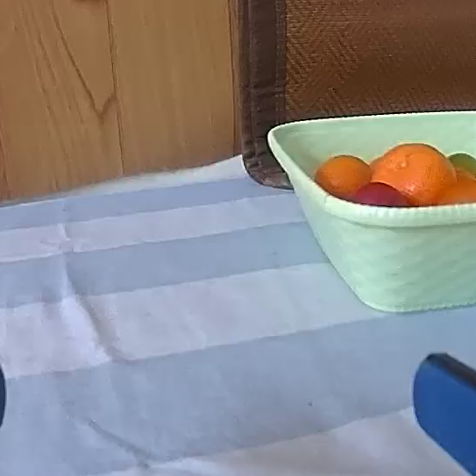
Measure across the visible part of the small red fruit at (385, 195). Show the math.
Real size ≈ 2.2 cm
Endpoints: (355, 191), (407, 198)
Apparent size = √((407 − 355)² + (198 − 191)²) = 52 px
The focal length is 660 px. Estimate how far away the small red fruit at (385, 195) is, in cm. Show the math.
Distance = focal length × real size ÷ apparent size = 660 × 2.2 ÷ 52 = 27.9 cm
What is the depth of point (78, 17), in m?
0.440
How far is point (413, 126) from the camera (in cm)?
40.0
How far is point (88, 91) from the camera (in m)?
0.461
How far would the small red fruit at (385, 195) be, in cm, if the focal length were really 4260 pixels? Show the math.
Distance = focal length × real size ÷ apparent size = 4260 × 2.2 ÷ 52 = 180.2 cm
